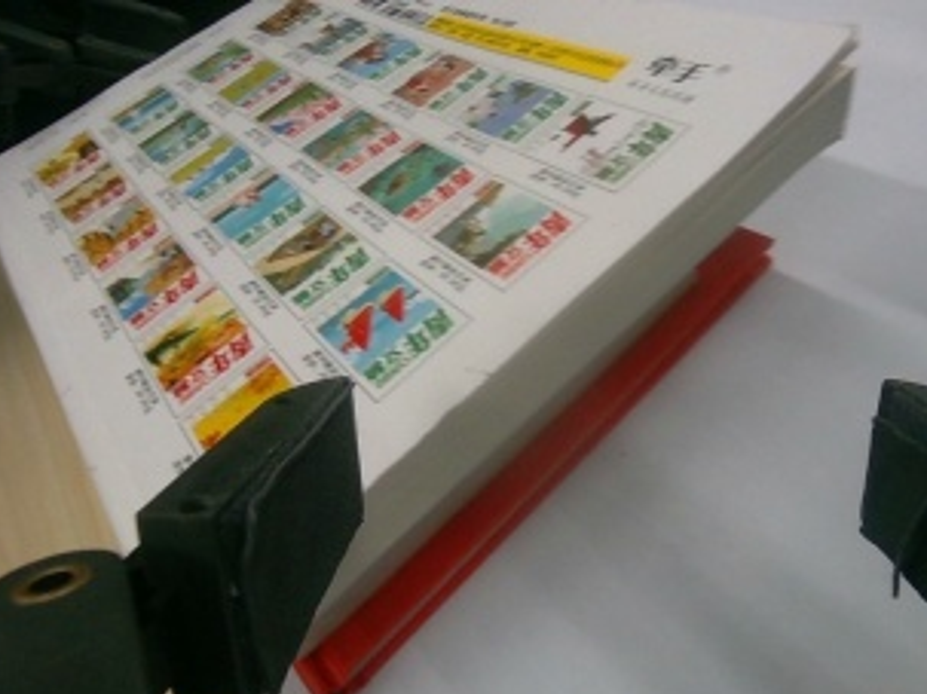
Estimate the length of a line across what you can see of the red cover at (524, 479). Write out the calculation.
Actual size ≈ 17.3 cm
Opposite edges: (311, 693), (765, 239)
Apparent size = √((765 − 311)² + (693 − 239)²) = 642 px
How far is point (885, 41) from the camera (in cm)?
26.7
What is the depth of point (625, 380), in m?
0.184
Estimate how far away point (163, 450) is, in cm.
16.1
